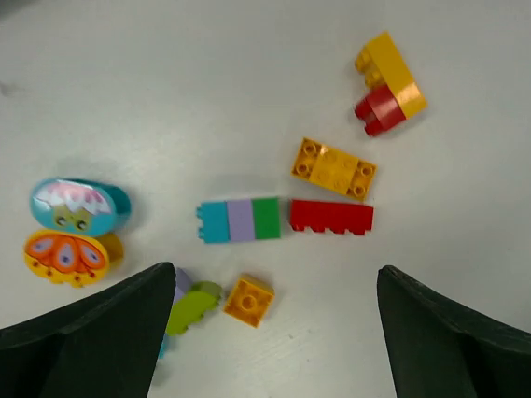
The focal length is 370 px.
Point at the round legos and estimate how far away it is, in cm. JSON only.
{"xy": [71, 207], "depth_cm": 26.5}
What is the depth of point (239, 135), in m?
0.296
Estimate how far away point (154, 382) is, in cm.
31.7
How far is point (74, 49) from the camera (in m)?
0.282
